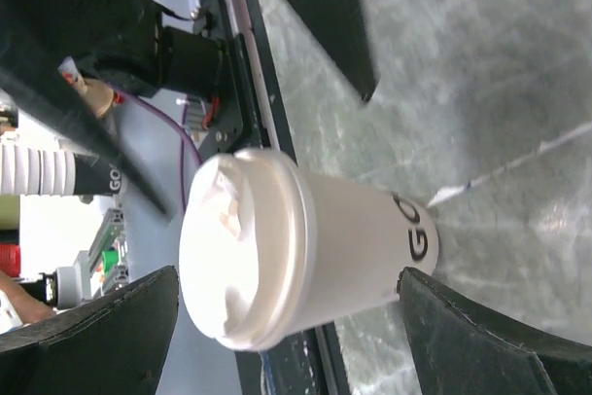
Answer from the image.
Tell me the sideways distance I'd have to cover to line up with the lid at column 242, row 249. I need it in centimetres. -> left by 1.7
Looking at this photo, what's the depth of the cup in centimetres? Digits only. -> 13.8
